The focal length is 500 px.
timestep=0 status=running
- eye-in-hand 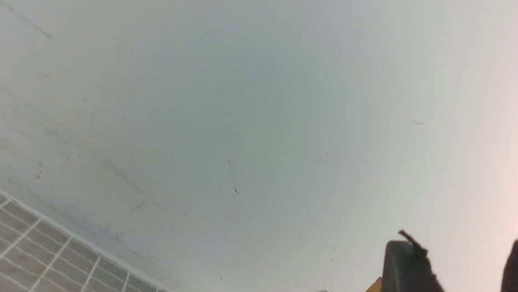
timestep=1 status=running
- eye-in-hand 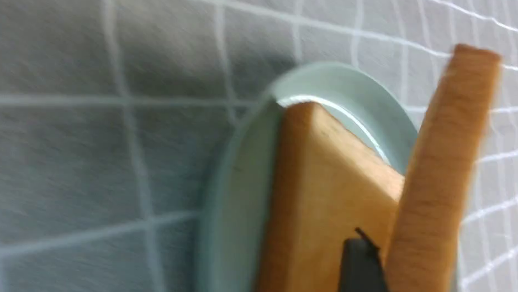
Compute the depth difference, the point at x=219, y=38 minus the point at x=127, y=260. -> About 38 mm
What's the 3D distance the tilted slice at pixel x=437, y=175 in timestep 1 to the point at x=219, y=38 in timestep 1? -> About 104 mm
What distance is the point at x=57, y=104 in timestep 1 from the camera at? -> About 153 mm
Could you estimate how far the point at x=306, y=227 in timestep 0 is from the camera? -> About 740 mm
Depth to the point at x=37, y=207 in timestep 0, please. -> About 683 mm
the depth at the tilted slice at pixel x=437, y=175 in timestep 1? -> About 146 mm
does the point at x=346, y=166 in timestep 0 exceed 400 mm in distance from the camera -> Yes
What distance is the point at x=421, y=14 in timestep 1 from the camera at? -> About 349 mm
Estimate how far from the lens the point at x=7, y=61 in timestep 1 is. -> About 143 mm
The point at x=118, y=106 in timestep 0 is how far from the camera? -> About 669 mm
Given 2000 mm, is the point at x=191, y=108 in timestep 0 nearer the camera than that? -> Yes
